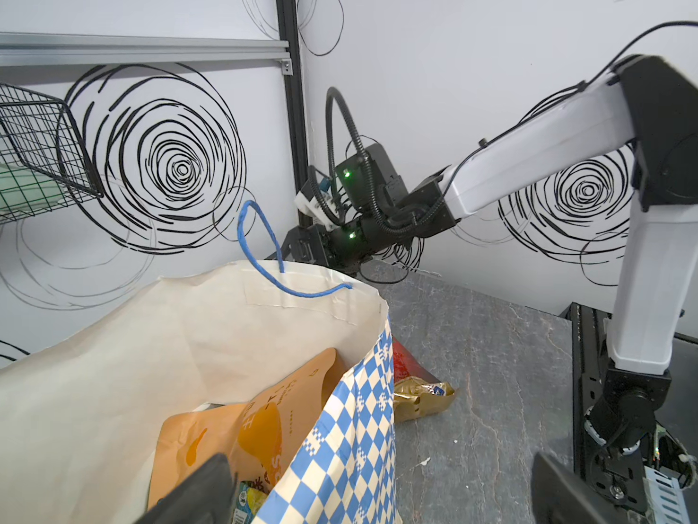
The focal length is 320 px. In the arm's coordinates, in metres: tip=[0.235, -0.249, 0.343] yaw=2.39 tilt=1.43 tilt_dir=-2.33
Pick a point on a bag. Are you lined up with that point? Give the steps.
Bag: at (43, 438)
Going straight down, the gripper lands: below the picture
Offset right in the picture ~ -0.266 m
Offset up in the picture ~ 0.098 m
Picture right, in the arm's axes = (cos(yaw), sin(yaw)) = (cos(2.39), sin(2.39)) = (-0.731, 0.683)
Picture up, in the arm's axes = (-sin(yaw), cos(yaw)) = (-0.683, -0.731)
Move = offset right * picture right + offset up * picture up = -0.266 * (-0.731, 0.683) + 0.098 * (-0.683, -0.731) = (0.128, -0.253) m
Goal = tip + move = (0.235, -0.249) + (0.128, -0.253) = (0.363, -0.502) m
Length of the move = sqrt(0.128**2 + (-0.253)**2) = 0.284 m
Lined up (within 0.02 m)? 0.284 >= 0.02, so no
